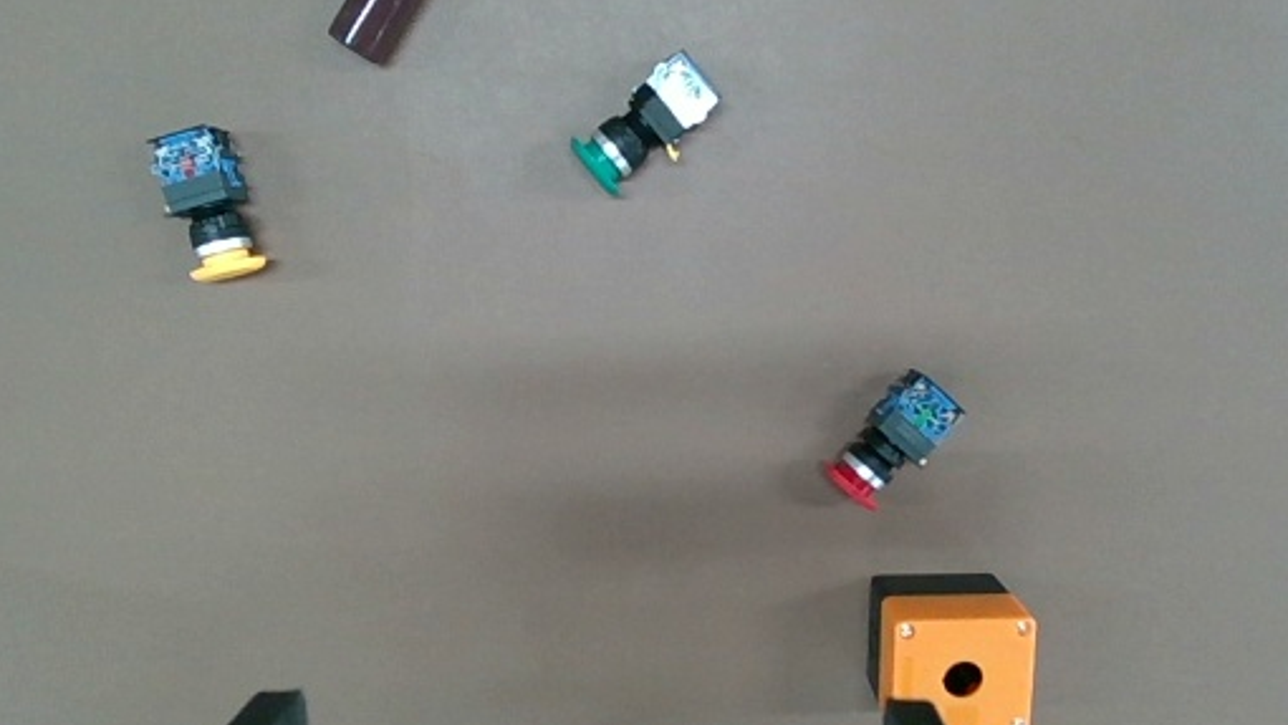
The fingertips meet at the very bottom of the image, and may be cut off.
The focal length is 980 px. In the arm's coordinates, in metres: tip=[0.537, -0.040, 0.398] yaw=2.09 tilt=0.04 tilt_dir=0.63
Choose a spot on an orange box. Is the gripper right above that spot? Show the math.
Orange box: pixel (950, 635)
Going straight down, the gripper lands at: (639, 361)
Error right in the image ≈ 0.168 m
Error up in the image ≈ -0.146 m
Image right, in the arm's axes = (cos(yaw), sin(yaw)) = (cos(2.09), sin(2.09)) = (-0.496, 0.868)
Image up, in the arm's axes = (-sin(yaw), cos(yaw)) = (-0.868, -0.496)
Move = error right × image right + error up × image up = 0.168 × (-0.496, 0.868) + (-0.146) × (-0.868, -0.496) = (0.043, 0.218) m
Goal = tip + move = (0.537, -0.040) + (0.043, 0.218) = (0.580, 0.178) m
Distance to move = √(0.043² + 0.218²) = 0.222 m
Lined up (within 0.02 m)? 0.222 ≥ 0.02, so no
